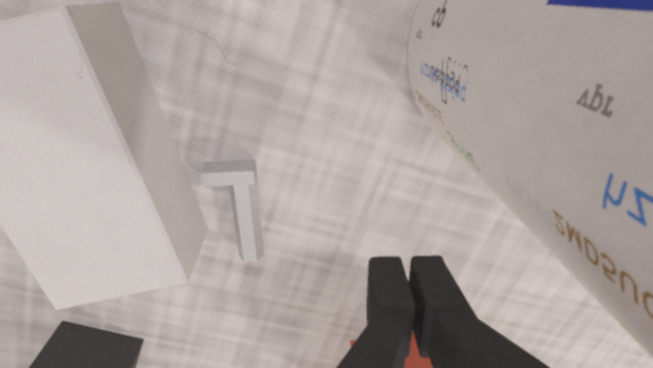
Query: Need depth of the point at (229, 325) from the camera.
Result: approx. 15.4 cm
Query: The block @ (90, 159) — depth?
Result: approx. 9.3 cm
Query: Of the point at (21, 295) and the point at (116, 17), which lies nearer to the camera?
Result: the point at (116, 17)
Query: Let me know the depth of the hex key @ (241, 202).
Result: approx. 12.4 cm
